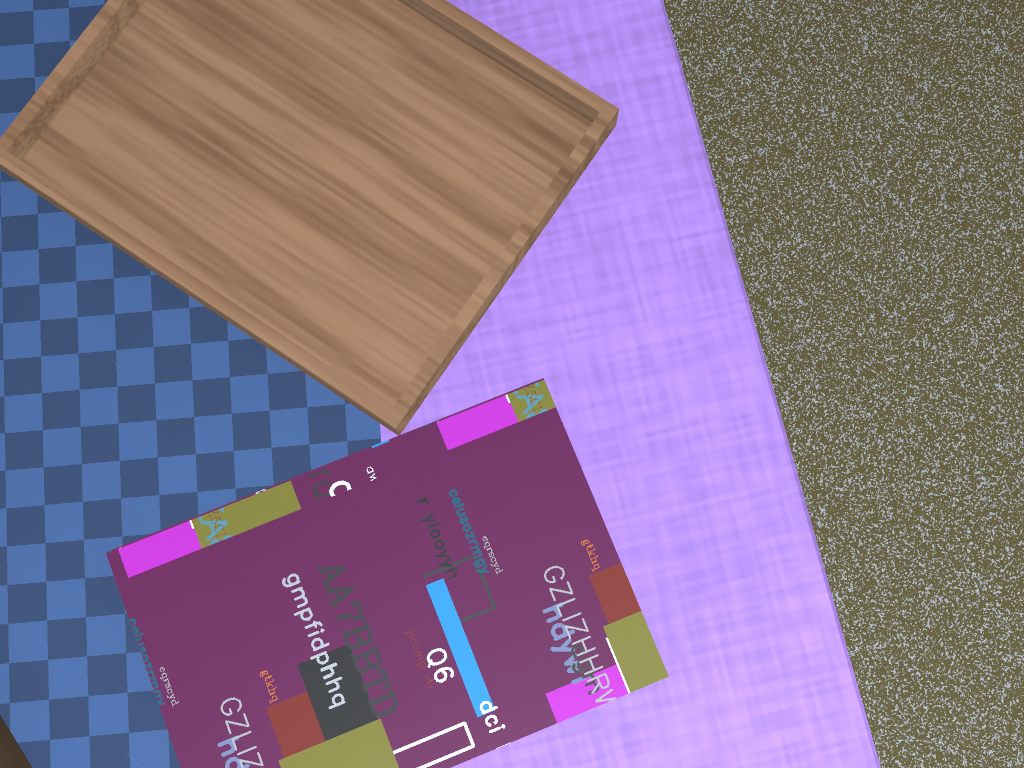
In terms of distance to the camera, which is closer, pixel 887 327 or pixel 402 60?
pixel 402 60

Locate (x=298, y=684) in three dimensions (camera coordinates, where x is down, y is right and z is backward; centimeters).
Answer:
(12.5, -8.9, -62.1)

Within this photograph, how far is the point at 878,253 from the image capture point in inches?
60.49

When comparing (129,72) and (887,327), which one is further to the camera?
(887,327)

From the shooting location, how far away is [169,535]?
0.63m

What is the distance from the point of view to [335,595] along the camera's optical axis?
24.74 inches

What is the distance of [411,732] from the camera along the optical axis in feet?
2.02

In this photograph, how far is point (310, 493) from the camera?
637mm

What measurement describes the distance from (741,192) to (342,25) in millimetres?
919

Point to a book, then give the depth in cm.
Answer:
[392,603], 62.8 cm

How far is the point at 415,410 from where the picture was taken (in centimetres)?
65.0

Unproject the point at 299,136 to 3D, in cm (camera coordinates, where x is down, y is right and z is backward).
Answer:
(-11.2, -9.6, -67.7)

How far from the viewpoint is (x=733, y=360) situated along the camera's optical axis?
659mm

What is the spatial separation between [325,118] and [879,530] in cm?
95.5

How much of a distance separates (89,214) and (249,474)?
13.4 cm

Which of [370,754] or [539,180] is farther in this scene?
[539,180]

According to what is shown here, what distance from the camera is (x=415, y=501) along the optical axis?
0.64 meters

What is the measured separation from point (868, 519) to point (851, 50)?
19.64 inches
